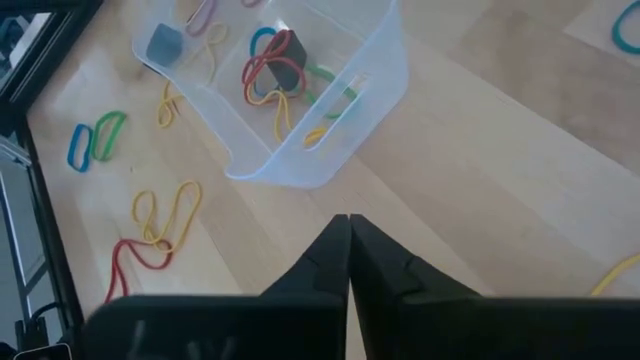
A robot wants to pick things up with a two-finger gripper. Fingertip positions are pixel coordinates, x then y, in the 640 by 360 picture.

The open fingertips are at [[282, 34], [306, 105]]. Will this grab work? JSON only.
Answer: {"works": true}

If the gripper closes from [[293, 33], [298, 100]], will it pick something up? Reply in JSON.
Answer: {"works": true}

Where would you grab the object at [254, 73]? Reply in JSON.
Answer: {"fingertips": [[291, 111], [295, 25]]}

